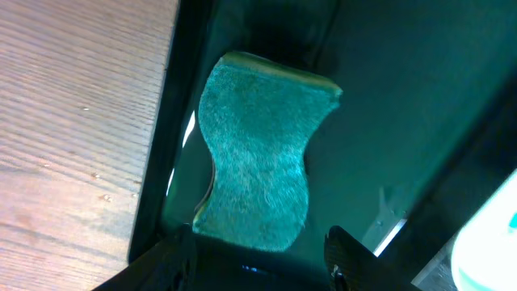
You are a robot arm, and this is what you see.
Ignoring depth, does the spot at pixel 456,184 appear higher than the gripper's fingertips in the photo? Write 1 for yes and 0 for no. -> 1
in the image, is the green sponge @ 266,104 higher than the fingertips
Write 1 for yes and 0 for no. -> 1
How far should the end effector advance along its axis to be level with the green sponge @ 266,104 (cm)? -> 6.0
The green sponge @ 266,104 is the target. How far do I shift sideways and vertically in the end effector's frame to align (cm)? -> 0.4 to the right, 3.1 up
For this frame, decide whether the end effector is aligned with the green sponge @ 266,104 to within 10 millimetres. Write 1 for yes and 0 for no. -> 0
